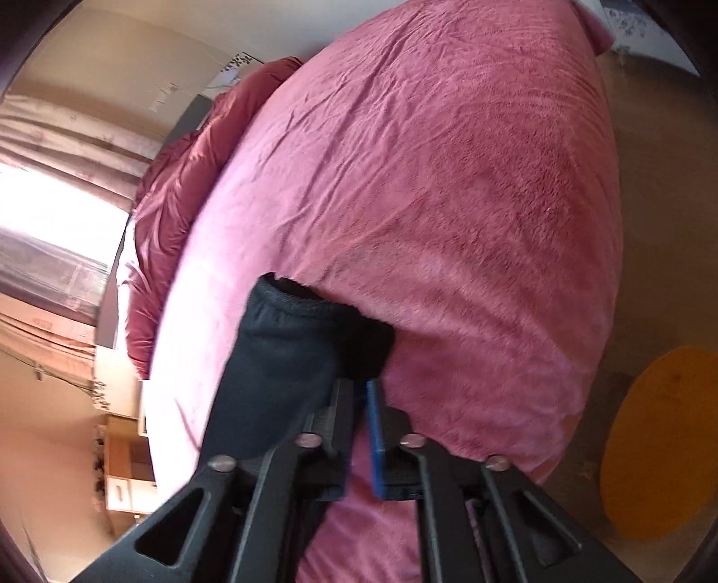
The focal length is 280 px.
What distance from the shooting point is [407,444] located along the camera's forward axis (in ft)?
0.250

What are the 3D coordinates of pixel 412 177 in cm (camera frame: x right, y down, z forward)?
(4.0, -9.5, 17.4)

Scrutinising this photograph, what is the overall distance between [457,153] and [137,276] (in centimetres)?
125.9

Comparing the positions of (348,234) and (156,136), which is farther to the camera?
(156,136)

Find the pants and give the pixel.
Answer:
(278,358)

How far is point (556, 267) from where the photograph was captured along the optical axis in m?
0.108

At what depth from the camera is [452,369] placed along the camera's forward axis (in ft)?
0.416

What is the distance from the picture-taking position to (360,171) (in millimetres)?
220

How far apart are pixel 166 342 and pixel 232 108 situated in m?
0.968

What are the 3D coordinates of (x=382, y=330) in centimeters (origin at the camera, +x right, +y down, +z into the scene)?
(1.5, 0.9, 15.0)

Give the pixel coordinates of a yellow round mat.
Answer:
(663, 443)

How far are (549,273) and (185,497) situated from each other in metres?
0.165

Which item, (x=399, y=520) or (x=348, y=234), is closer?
(x=399, y=520)

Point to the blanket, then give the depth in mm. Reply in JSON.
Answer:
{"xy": [448, 179], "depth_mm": 152}

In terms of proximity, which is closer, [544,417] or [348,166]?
[544,417]

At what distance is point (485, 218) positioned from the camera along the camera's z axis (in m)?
0.131

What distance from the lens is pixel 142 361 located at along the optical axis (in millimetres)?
944

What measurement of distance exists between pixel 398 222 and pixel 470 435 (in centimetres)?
13.4

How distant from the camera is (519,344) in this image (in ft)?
0.361

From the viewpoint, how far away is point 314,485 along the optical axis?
0.065 meters
